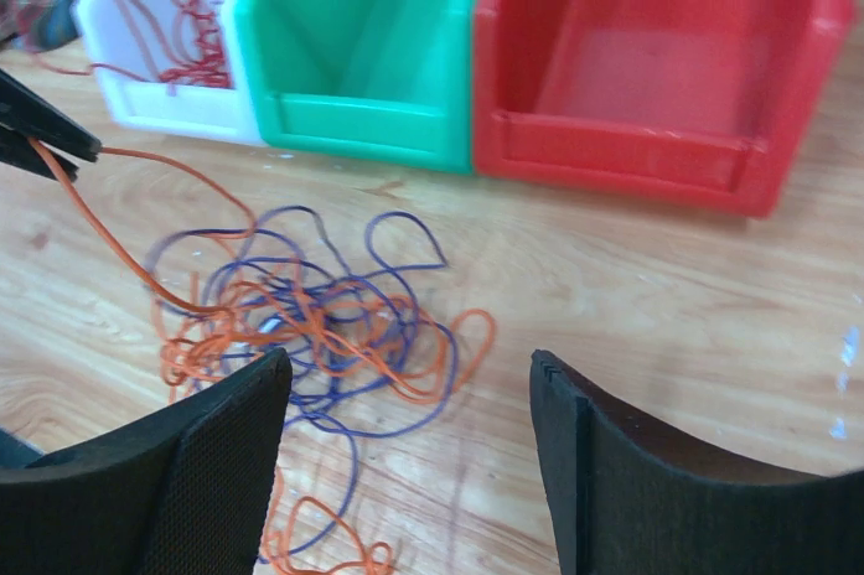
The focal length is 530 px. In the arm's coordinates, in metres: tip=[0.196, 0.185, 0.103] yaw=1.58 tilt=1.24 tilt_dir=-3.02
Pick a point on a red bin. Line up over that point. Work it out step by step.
Red bin: pixel (647, 96)
Spot straight below the gripper: (487, 411)
Gap right in the image: about 0.085 m
Gap up in the image: about 0.143 m
Image right, in the arm's axes = (cos(yaw), sin(yaw)) = (cos(1.58), sin(1.58)) = (-0.009, 1.000)
Image up, in the arm's axes = (-sin(yaw), cos(yaw)) = (-1.000, -0.009)
Move = gap right * image right + gap up * image up = 0.085 * (-0.009, 1.000) + 0.143 * (-1.000, -0.009) = (-0.144, 0.084) m
Goal = tip + move = (0.196, 0.185) + (-0.144, 0.084) = (0.052, 0.269) m
Distance to move = sqrt((-0.144)^2 + 0.084^2) = 0.167 m
Lined up before moving (within 0.02 m)? 0.167 >= 0.02, so no
